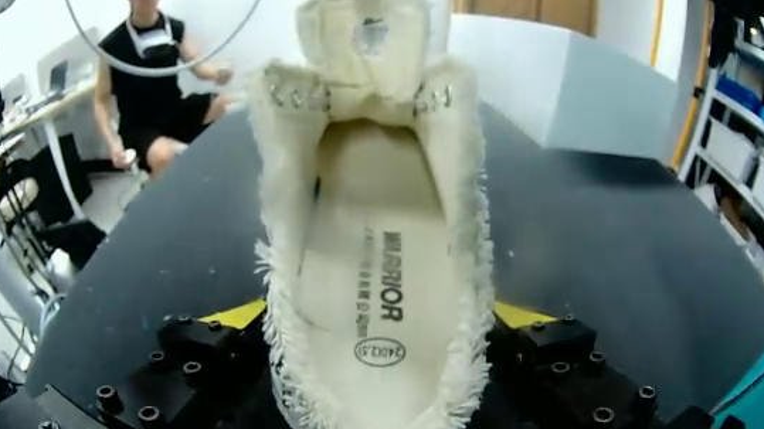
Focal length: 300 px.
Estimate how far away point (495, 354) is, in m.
0.08
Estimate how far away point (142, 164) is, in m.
1.00
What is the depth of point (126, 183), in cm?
151.7
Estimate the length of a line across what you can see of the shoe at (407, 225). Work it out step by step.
Physical size ≈ 7.1 cm
Edges: (269, 236), (488, 220)
Size in pixels = √((488 - 269)² + (236 - 220)²) = 220 px
